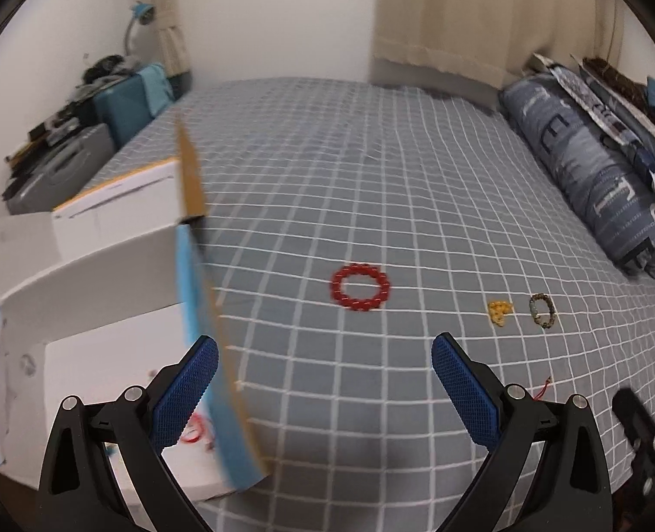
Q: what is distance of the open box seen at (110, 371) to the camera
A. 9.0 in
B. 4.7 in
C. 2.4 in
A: A
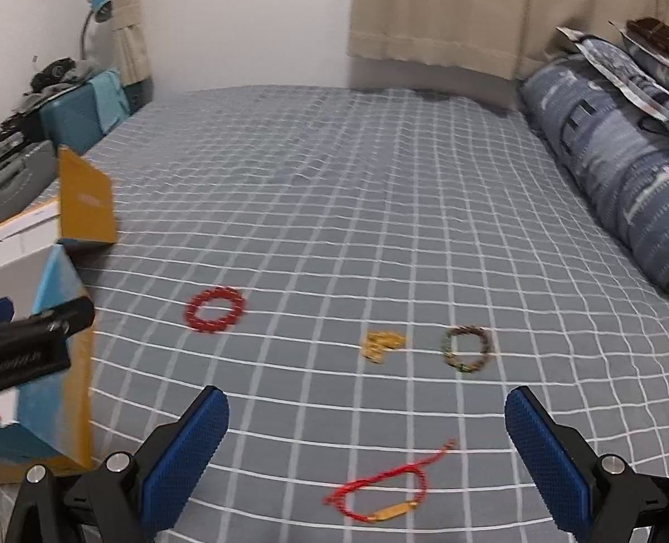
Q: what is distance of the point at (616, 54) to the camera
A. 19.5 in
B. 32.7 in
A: A
